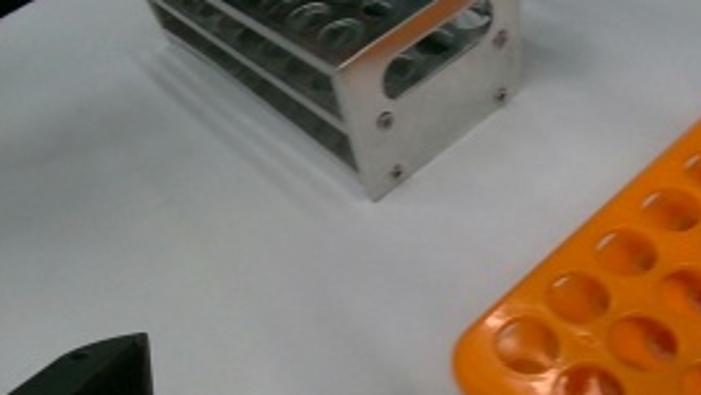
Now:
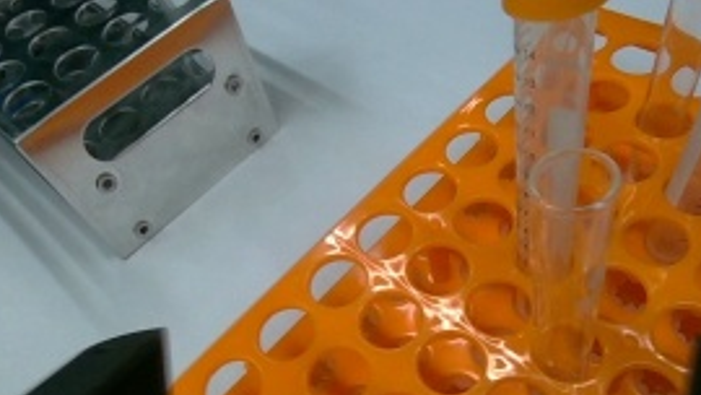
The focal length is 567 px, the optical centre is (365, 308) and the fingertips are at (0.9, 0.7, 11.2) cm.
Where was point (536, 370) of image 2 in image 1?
out of view
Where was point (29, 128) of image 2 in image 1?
[351, 57]
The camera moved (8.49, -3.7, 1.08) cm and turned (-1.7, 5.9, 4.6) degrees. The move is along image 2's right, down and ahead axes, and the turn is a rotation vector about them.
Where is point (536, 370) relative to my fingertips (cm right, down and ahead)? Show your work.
In image 1: out of view, so can't triangulate
Estimated depth: about 15.2 cm
Right of the camera = (x - centre x) * depth / focal length = (536 - 365) * 15.2 / 567 = 4.6 cm
Down from the camera = (y - centre y) * depth / focal length = (370 - 308) * 15.2 / 567 = 1.7 cm
From the fingertips = (right, down, depth) - fingertips = (4.6, 1.7, 15.2) - (0.9, 0.7, 11.2) = (3.7, 1.0, 4.0) cm
Between the fingers? no
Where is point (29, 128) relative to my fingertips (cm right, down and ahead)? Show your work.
In image 1: (351, 57)
Lens distortion: small
With the camera's turn undone = (351, 57) rotated by (1.7, -5.9, -4.6) degrees = (270, 38)
Parallax in x = 270 - 29 = 241 px
Pixels from centre = 270 - 365 = -95 px
Depth = (focal length * move right - pixels from centre * move ahead) / parallax = (567 * 8.49 - (-95) * 1.08) / 241 = (4813.83 - (-102.6)) / 241 = 4916.43 / 241 = 20.4 cm
Right of the camera: about -12.2 cm
Down from the camera: about -6.6 cm
From the fingertips = (right, down, depth) - fingertips = (-12.2, -6.6, 20.4) - (0.9, 0.7, 11.2) = (-13.1, -7.3, 9.2) cm
Between the fingers? no
